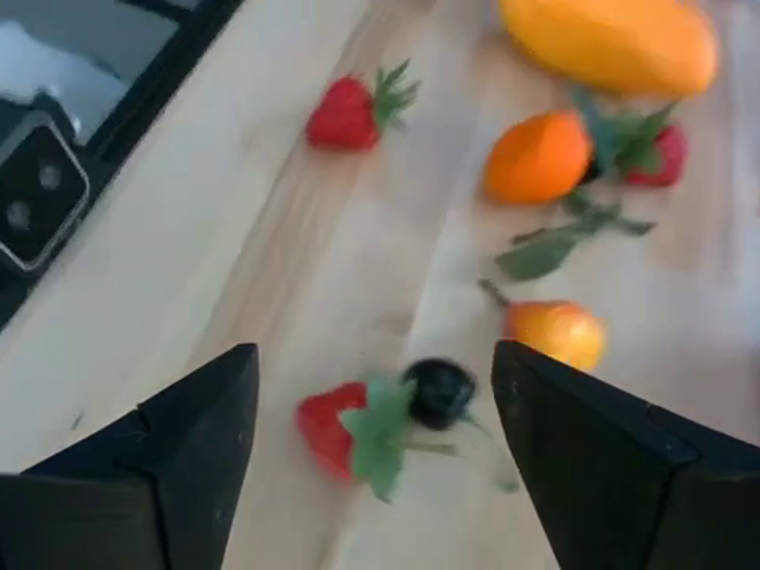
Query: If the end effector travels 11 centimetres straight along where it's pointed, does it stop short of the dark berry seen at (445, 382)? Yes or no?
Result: No.
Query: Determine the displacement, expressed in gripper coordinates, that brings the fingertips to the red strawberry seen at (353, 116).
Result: The hand-frame displacement from the fingertips to the red strawberry seen at (353, 116) is 0.4 centimetres left, 4.5 centimetres up and 13.6 centimetres forward.
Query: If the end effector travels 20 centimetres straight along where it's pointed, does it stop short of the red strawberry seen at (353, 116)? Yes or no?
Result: No.
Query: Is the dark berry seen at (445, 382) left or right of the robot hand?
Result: With the gripper as reference, the dark berry seen at (445, 382) sits to the right.
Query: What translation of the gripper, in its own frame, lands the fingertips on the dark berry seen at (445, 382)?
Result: In the end effector's own frame, reaching the dark berry seen at (445, 382) takes a move of 2.6 centimetres right, 3.7 centimetres down and 5.6 centimetres forward.
